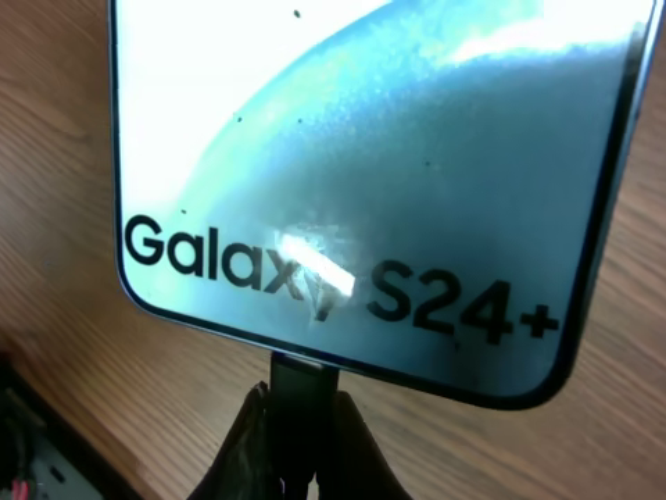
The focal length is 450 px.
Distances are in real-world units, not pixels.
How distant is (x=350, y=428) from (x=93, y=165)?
1.166ft

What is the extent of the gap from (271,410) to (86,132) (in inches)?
14.05

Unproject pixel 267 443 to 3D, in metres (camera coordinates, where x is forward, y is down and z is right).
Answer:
(0.069, 0.030, -0.010)

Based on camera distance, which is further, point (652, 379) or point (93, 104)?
point (93, 104)

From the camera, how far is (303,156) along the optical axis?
0.225ft

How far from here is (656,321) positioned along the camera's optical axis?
0.854ft

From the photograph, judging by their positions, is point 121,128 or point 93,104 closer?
point 121,128

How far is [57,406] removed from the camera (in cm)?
35.9

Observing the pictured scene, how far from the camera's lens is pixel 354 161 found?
67 mm

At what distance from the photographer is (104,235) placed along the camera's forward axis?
1.148ft

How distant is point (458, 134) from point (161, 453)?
1.157 feet

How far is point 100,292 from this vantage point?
13.76 inches

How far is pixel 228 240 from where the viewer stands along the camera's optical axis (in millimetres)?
75

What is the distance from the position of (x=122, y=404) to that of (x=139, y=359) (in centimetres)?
4.0

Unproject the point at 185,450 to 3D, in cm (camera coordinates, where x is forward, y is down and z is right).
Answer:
(32.9, 14.9, -11.0)

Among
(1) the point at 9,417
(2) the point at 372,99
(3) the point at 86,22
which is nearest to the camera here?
(2) the point at 372,99

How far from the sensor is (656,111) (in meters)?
0.261

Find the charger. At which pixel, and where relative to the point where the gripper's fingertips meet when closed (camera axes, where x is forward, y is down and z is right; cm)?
(303, 382), offset (-1.6, -1.1, -0.1)
